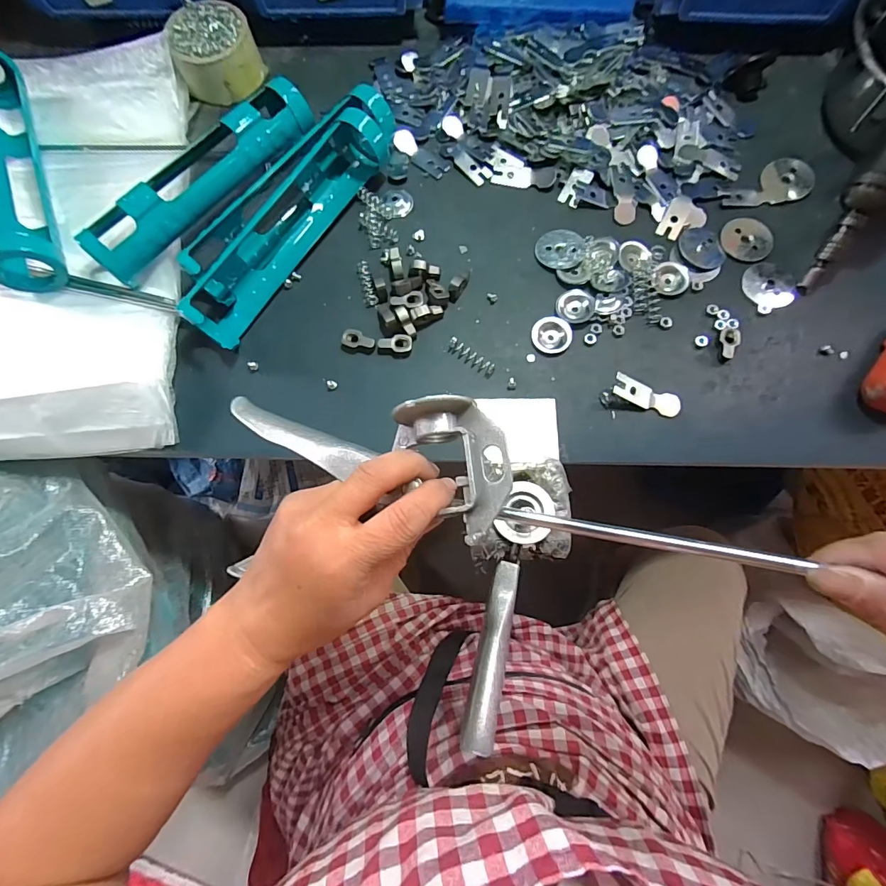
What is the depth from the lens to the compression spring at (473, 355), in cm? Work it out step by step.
Opposite edges: (449, 342), (493, 373)
Actual span across the view ≈ 4.9 cm
Span in the image = sqrt((493 - 449)^2 + (373 - 342)^2) = 54 px
Focal length ≈ 430 px
Distance = focal length * actual span / span in the image = 430 * 4.9 / 54 = 39.0 cm
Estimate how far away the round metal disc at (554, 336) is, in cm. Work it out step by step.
Opposite edges: (530, 336), (573, 336)
Actual span across the view ≈ 3.9 cm
Span in the image = 573 - 530 = 43 px
Distance = focal length * actual span / span in the image = 430 * 3.9 / 43 = 39.0 cm
